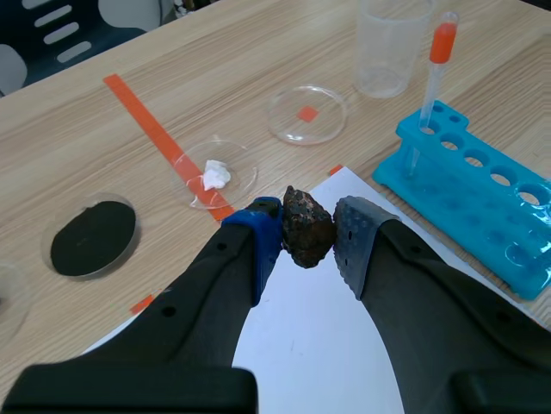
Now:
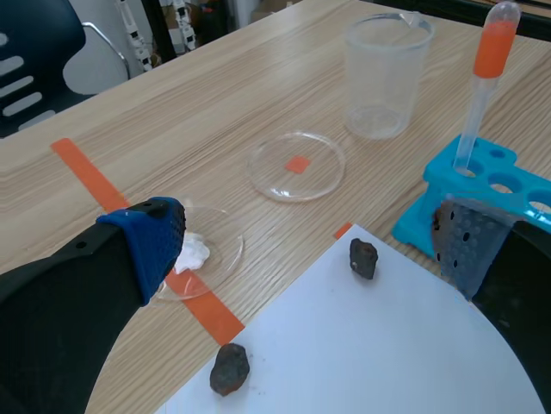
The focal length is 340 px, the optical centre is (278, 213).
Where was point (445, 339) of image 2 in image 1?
hidden
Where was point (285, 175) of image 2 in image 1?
[296, 122]
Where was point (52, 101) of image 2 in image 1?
[89, 32]
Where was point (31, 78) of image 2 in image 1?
[69, 8]
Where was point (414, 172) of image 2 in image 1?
hidden
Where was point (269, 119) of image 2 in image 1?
[288, 71]
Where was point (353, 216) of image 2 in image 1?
[345, 159]
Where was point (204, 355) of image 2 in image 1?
hidden
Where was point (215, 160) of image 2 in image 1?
[240, 104]
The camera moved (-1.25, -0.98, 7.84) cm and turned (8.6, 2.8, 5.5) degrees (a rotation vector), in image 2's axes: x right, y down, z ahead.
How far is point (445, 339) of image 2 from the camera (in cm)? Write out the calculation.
Match in image 1: hidden, so can't triangulate
Depth by eye ≈ 20.7 cm
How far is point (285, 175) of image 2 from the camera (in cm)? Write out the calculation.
Match in image 1: (296, 122)
Lens distortion: small
Corrected for the turn = (296, 122) rotated by (-8.6, -2.8, -5.5) degrees = (273, 174)
Parallax in x = 273 - 285 = -12 px
Pixels from centre = 273 - 278 = -5 px
Depth = (focal length * move right - pixels from centre * move ahead) / parallax = (340 * (-1.25) - (-5) * 7.84) / (-12) = (-425 - (-39.2)) / (-12) = -385.8 / (-12) = 32.1 cm
